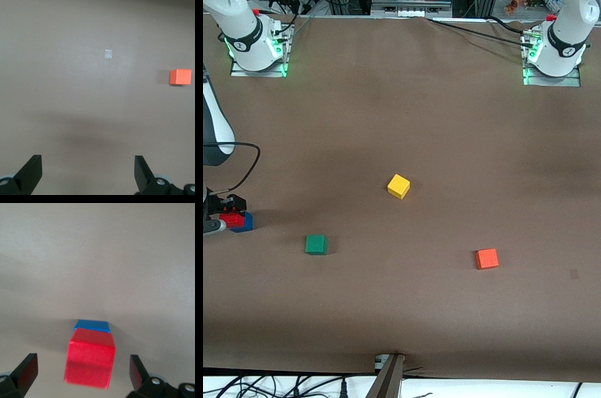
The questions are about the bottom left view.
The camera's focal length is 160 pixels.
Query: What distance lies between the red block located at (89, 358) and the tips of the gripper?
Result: 0.2 in from the fingertips.
